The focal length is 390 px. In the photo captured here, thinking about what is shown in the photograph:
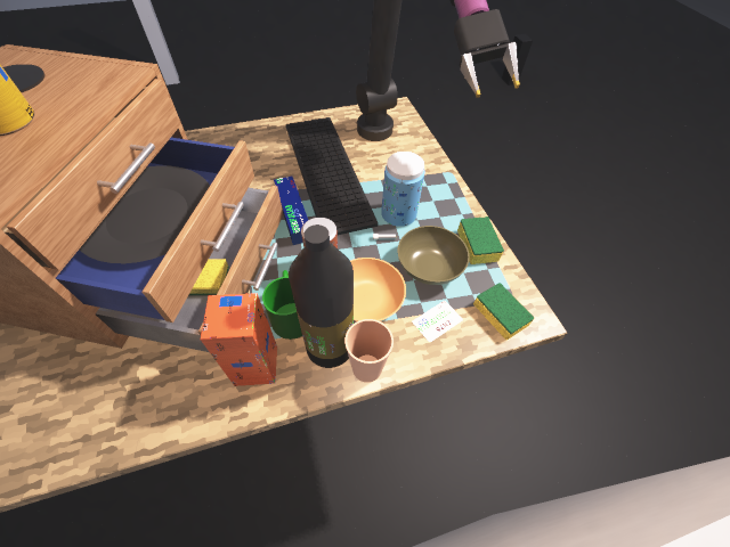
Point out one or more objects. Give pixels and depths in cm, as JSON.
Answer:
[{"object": "bottle", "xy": [323, 298], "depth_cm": 50.0}, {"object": "jar", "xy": [402, 188], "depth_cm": 79.2}, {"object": "sponge", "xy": [503, 311], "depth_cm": 72.9}, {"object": "cup", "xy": [368, 348], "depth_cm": 68.3}]

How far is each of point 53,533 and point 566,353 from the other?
207.9 centimetres

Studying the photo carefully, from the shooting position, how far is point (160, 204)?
74.5 centimetres

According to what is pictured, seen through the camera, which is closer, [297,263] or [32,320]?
[297,263]

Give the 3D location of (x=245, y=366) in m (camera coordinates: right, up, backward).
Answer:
(-0.186, -0.145, -0.601)

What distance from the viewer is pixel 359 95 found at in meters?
1.01

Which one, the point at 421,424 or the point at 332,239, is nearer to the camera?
the point at 332,239

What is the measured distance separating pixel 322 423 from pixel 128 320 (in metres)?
1.06

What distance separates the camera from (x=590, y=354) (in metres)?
1.74

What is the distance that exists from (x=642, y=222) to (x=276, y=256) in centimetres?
228.6

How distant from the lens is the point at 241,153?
729 mm

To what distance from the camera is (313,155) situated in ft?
3.30

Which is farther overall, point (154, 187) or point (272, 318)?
point (154, 187)

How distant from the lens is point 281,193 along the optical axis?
0.89m

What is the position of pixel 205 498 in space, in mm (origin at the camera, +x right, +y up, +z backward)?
(-569, -806, -1382)

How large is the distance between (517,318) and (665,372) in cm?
147.1

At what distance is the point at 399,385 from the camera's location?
26.83 inches

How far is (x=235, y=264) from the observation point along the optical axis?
693mm
